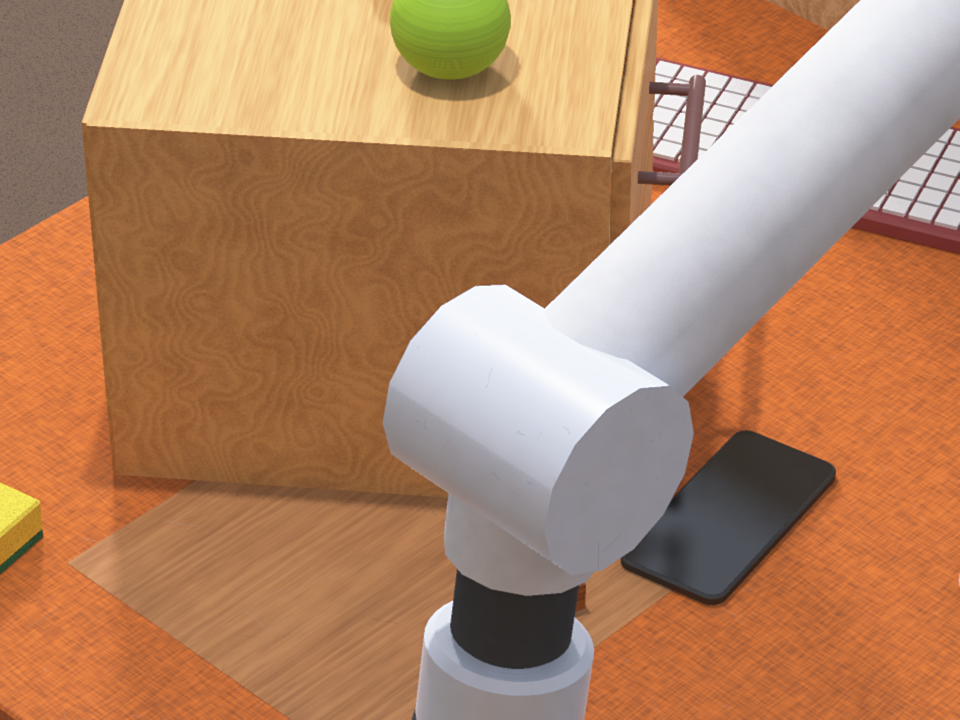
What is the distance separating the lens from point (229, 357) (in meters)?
2.19

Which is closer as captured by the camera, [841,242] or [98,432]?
[98,432]

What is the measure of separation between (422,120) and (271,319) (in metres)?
0.17

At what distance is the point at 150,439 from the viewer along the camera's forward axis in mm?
2241

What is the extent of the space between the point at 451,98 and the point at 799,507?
1.139 feet

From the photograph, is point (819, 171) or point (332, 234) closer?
point (819, 171)

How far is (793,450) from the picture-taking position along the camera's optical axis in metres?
2.27

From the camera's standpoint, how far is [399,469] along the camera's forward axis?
87.94 inches

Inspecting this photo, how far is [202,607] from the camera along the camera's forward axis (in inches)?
85.19

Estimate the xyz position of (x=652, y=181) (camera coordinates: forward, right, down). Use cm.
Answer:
(216.7, 10.6, -10.9)

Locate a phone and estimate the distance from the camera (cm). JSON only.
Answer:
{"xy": [730, 517], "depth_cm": 221.5}

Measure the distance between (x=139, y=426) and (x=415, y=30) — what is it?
328mm

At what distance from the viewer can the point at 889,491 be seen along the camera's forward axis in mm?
2248

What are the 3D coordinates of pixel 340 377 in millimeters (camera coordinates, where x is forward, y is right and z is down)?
(2193, -86, 11)

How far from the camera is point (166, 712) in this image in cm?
209.3

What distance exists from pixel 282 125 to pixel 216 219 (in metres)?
0.08

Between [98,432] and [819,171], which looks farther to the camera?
[98,432]

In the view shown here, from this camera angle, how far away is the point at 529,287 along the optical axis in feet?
7.00
